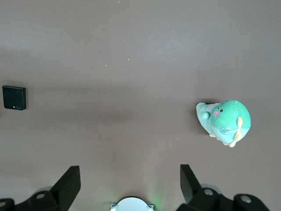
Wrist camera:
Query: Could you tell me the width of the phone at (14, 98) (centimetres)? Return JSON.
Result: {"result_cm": 8.0}
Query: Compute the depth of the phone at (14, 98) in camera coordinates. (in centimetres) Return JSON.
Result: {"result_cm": 60.3}
